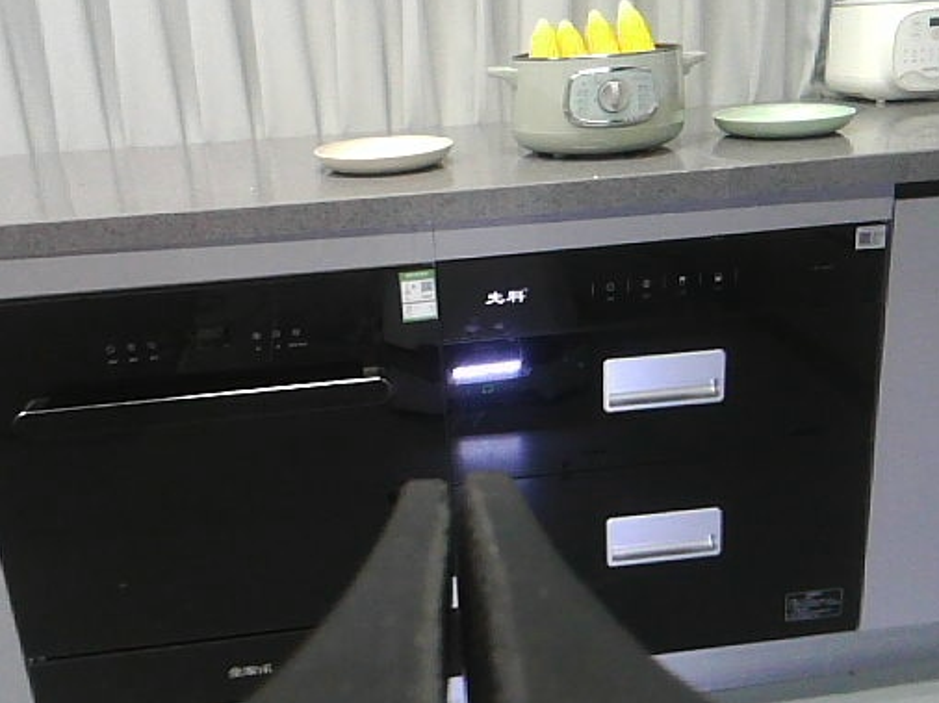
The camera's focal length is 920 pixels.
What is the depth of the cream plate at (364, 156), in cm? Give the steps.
Physical size: about 17.8 cm
Endpoints: (318, 160), (450, 151)
Size in pixels = sqrt((450 - 318)^2 + (160 - 151)^2) = 132 px
Distance from the camera = focal length * physical size / size in pixels = 920 * 17.8 / 132 = 124.1 cm
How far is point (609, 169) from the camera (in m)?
1.17
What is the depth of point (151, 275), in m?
1.10
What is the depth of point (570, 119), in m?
1.20
